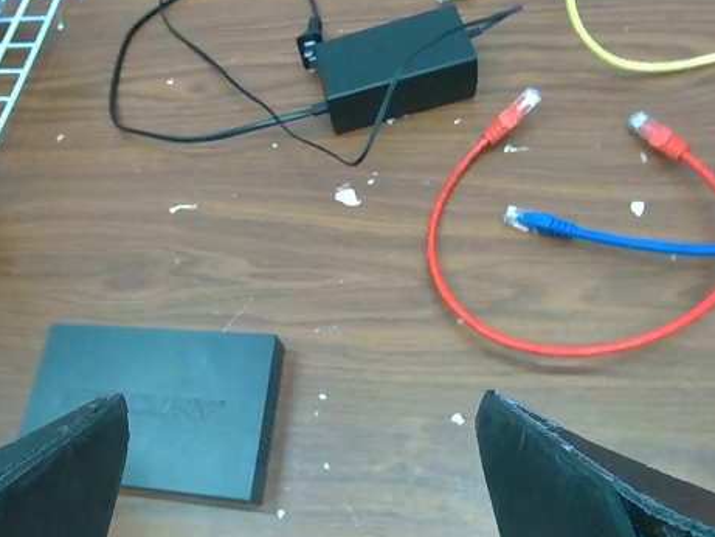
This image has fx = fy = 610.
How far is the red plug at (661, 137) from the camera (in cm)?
39.1
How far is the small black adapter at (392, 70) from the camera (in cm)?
40.9
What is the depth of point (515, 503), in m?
0.124
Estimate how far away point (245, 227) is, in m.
0.435
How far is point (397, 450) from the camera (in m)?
0.355
